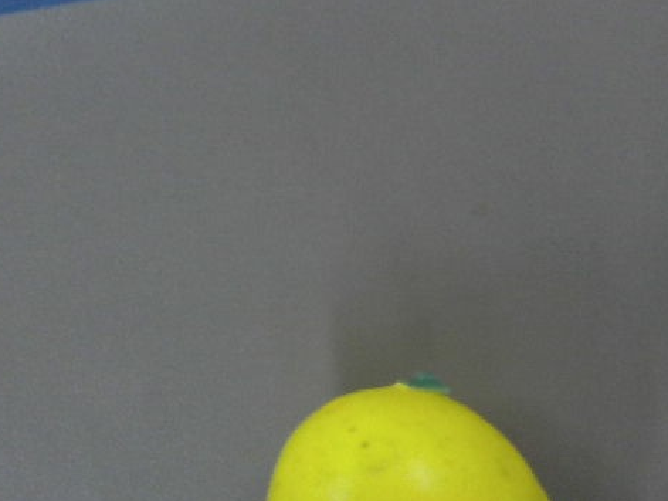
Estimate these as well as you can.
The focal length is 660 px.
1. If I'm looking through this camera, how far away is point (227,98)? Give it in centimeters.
17.9 centimeters
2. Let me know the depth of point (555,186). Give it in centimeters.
16.8 centimeters
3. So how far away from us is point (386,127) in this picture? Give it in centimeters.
17.4 centimeters
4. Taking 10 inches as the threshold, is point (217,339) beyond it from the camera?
no
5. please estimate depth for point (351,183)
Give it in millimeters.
175 millimeters
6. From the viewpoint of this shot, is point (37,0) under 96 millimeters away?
no
